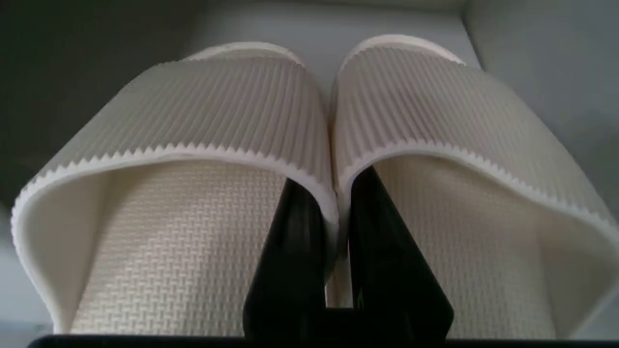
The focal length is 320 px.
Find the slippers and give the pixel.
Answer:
(222, 126)

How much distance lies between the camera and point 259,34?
0.330 metres
